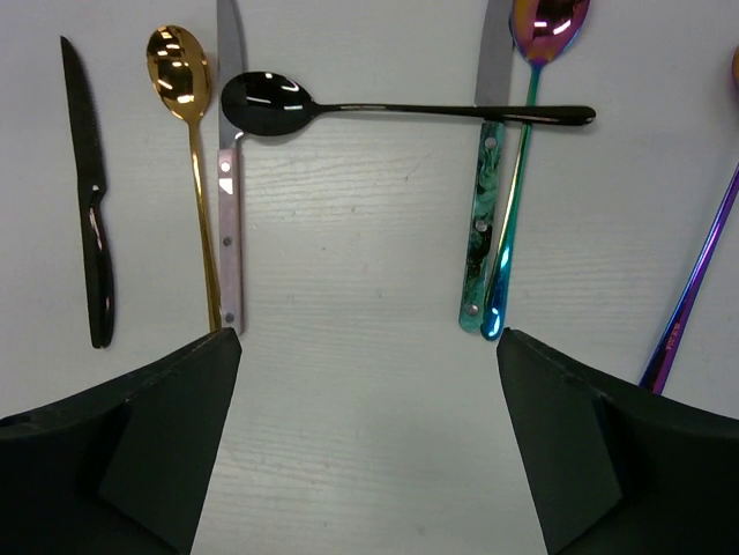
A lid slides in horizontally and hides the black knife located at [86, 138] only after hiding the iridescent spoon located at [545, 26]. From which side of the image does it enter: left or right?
Right.
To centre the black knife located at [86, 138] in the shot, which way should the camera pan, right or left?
Left.
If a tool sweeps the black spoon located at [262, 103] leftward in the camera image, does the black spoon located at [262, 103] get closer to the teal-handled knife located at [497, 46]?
No.
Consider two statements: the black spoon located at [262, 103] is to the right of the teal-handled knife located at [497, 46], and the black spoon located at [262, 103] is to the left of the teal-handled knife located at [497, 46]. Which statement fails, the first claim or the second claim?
The first claim.
